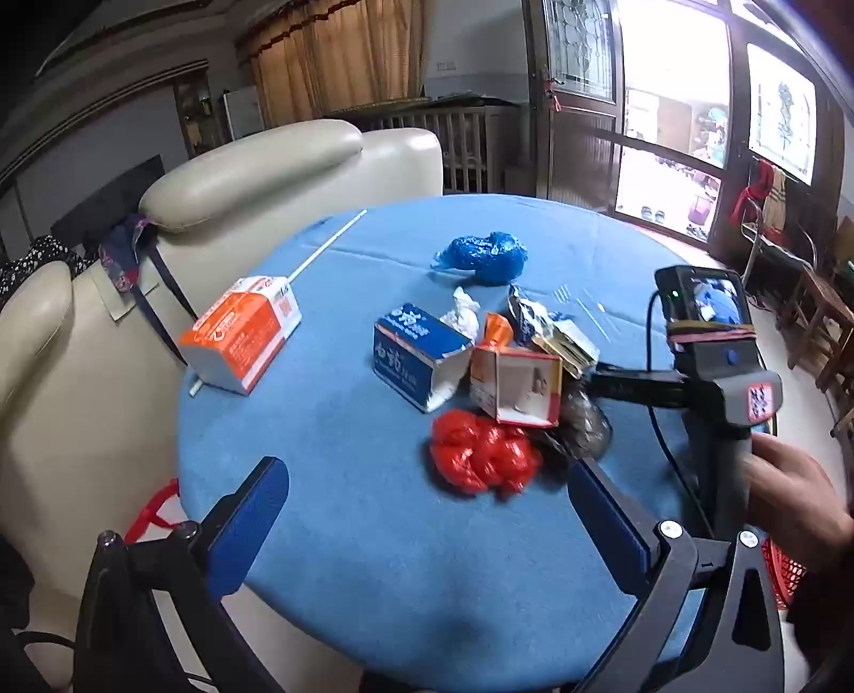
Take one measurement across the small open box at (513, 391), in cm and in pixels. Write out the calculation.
True size ≈ 5.1 cm
Opposite edges: (506, 424), (524, 347)
Size in pixels = √((524 - 506)² + (424 - 347)²) = 79 px
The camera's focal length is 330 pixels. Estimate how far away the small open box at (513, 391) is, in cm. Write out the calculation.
Distance from the camera = focal length × true size / size in pixels = 330 × 5.1 / 79 = 21.3 cm
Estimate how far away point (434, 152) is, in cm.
85.3
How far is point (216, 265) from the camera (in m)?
0.500
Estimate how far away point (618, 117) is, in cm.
149.4
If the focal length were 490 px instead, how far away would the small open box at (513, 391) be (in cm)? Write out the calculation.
Distance from the camera = focal length × true size / size in pixels = 490 × 5.1 / 79 = 31.6 cm
